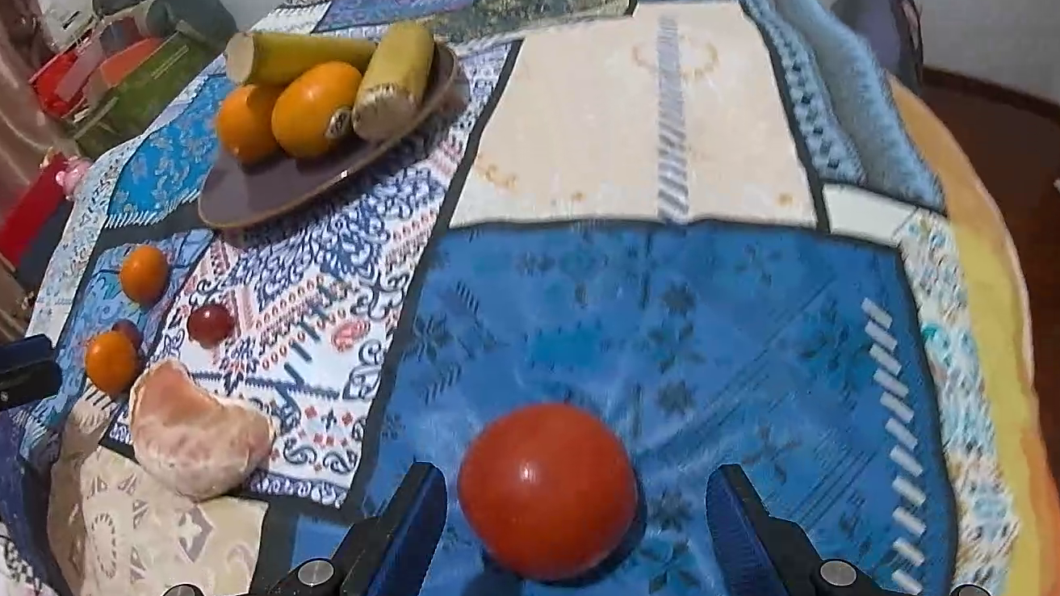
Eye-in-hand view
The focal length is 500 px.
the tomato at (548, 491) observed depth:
0.117 metres
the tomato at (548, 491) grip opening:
0.044 metres
